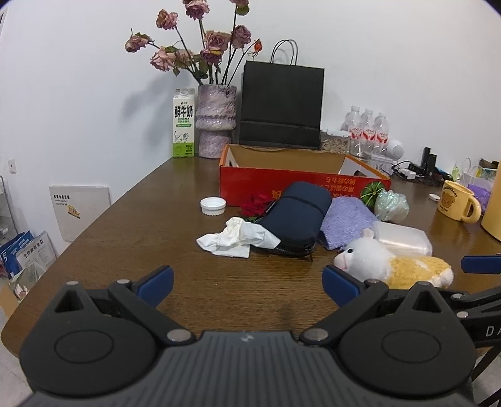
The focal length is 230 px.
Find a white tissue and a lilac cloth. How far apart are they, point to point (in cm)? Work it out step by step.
White tissue: at (234, 242), depth ≈ 27.8 cm
Lilac cloth: at (345, 221), depth ≈ 33.3 cm
Gap across the image ≈ 16.5 cm
Depth gap = 33.3 − 27.8 = 5.5 cm
Total distance = √(gap across the image² + depth gap²) = √(16.5² + 5.5²) = 17.4 cm
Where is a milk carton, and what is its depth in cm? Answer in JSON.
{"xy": [183, 103], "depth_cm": 68.1}
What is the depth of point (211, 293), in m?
0.22
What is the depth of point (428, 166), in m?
0.79
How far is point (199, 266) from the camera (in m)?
0.26
